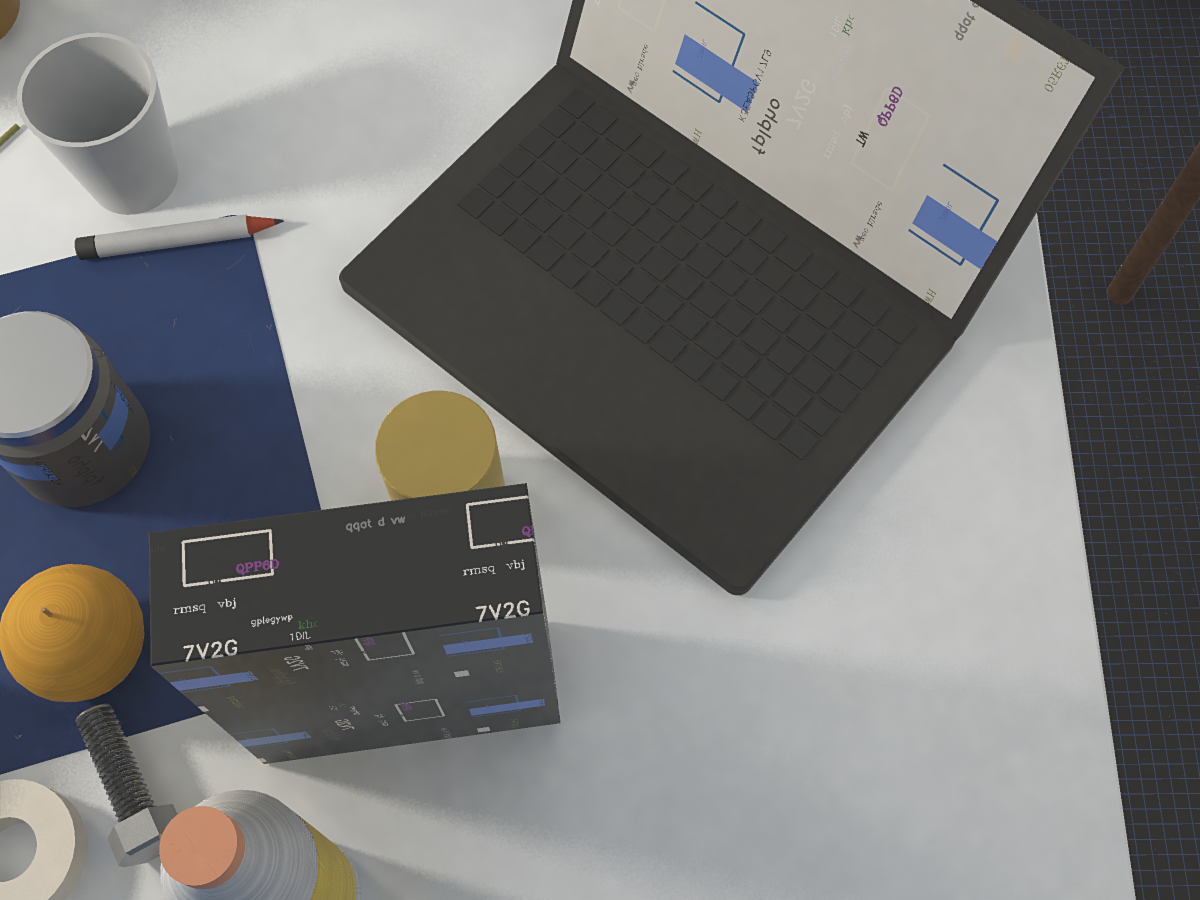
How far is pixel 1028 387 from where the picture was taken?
0.851 metres

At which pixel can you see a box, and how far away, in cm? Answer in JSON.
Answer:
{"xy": [358, 623], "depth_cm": 58.6}

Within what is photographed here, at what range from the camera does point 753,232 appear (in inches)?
34.65

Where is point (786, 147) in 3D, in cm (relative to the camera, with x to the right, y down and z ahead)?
(10.9, -17.7, 85.5)

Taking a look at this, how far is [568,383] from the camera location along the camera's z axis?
2.762 feet

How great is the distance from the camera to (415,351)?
2.836 ft

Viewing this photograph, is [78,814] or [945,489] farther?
[945,489]

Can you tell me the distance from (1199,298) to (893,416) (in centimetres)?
87.4

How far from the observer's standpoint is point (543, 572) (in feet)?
2.657

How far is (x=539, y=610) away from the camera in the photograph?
23.14 inches

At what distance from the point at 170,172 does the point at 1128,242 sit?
108.9 cm

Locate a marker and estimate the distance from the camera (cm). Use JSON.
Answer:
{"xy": [171, 236], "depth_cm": 88.1}

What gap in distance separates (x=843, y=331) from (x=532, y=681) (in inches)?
11.79

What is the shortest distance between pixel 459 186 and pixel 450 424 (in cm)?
20.8

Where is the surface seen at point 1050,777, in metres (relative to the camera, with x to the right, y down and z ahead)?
(0.236, 0.171, 0.763)

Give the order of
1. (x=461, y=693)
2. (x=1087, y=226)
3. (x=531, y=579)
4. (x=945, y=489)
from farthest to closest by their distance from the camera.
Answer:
(x=1087, y=226), (x=945, y=489), (x=461, y=693), (x=531, y=579)

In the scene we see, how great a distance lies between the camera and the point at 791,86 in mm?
831

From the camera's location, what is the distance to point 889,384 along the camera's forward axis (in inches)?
33.05

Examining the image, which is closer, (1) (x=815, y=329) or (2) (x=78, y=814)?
(2) (x=78, y=814)
